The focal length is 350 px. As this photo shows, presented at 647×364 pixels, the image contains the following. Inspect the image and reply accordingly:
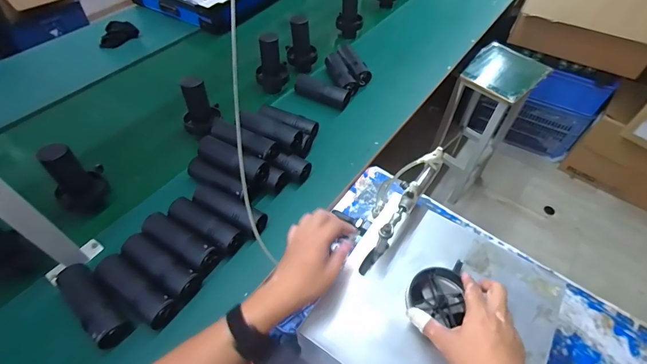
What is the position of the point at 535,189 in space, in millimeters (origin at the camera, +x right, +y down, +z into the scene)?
(1058, 36, 1734)

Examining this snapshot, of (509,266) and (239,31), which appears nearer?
(509,266)

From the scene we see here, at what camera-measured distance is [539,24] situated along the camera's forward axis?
1.541 metres

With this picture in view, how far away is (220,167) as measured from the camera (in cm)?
74.8

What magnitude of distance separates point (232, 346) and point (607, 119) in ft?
6.280

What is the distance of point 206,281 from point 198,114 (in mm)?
452

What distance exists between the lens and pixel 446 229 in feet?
1.942

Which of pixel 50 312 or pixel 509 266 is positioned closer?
pixel 509 266

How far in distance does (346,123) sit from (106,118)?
0.838m

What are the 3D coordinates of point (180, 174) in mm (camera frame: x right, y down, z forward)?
(-338, -18, 818)

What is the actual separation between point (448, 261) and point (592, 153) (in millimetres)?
1646

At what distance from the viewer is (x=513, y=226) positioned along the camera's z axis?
5.494 feet

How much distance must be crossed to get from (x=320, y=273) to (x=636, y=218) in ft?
6.773

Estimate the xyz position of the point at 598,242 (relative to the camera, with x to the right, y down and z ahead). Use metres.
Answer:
(1.254, 0.278, 1.583)

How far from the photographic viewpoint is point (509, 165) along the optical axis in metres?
1.741

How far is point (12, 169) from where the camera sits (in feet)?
3.825

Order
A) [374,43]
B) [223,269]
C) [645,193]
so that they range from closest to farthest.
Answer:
1. [223,269]
2. [374,43]
3. [645,193]

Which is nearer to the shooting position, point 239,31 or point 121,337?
point 121,337

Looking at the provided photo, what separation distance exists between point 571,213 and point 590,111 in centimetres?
50.5

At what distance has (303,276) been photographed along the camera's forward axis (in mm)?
451

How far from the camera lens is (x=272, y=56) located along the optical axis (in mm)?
1012

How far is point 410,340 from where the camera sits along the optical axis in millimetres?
482

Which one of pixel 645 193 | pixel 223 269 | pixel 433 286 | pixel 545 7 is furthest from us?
pixel 645 193
